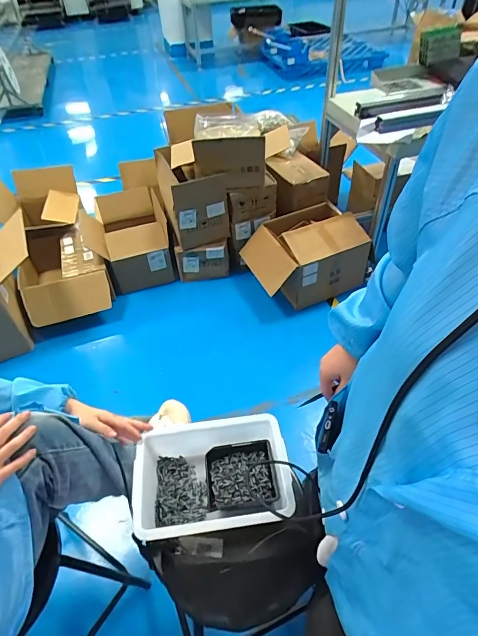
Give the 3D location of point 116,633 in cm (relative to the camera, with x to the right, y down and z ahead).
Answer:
(-31.2, 80.6, 101.6)

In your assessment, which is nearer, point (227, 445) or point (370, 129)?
point (227, 445)

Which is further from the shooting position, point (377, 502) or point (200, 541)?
point (200, 541)

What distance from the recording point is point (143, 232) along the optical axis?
5.535ft

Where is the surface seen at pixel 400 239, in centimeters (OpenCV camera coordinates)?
(17.3, -8.4, 42.8)

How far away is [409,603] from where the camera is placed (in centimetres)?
35.3

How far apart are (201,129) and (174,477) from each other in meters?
1.12

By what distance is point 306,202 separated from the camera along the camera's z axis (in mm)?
1699

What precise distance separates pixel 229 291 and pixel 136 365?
499 millimetres

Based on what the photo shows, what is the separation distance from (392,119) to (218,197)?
2.162ft

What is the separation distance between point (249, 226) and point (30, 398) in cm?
120.5

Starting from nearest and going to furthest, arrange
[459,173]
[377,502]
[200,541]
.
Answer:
[459,173], [377,502], [200,541]

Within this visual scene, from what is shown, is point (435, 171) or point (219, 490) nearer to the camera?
point (435, 171)

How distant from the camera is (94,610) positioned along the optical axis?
103.1 cm

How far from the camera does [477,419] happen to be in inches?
9.45

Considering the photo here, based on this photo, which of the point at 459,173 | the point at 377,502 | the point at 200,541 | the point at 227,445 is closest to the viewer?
the point at 459,173

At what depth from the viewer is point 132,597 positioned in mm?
1076

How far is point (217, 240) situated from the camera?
1.73 m

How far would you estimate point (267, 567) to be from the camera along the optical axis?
667 mm

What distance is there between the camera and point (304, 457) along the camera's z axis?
4.176 ft

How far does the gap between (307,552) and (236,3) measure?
2.60 m

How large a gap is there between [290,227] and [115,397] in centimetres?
100.9

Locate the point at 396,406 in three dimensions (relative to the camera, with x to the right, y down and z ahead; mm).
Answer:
(122, 69, 309)
